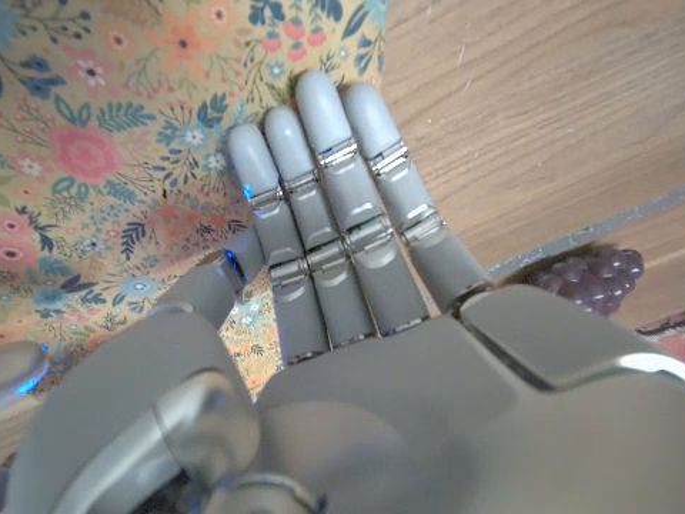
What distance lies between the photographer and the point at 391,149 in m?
0.113

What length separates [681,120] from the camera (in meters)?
0.237

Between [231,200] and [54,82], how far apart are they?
7.0 cm

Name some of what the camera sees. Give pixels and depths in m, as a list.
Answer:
- paper (30, 157): 0.100 m

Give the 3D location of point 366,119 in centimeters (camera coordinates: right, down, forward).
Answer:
(0.8, -4.4, 11.3)

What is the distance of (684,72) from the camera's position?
210 mm

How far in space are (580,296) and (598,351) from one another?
0.256 meters

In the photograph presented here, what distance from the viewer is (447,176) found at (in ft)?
0.680

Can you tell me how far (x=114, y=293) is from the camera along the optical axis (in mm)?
156

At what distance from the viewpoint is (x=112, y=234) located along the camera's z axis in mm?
132

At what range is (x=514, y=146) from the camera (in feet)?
0.682

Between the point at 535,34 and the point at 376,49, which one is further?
the point at 535,34

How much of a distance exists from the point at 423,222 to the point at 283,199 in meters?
0.050

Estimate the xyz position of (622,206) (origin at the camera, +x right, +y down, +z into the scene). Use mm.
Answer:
(224, -37, 284)

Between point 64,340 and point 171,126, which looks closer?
point 171,126

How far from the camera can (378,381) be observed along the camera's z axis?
6.6 cm

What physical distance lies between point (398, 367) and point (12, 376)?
0.113 metres

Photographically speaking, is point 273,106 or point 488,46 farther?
point 488,46
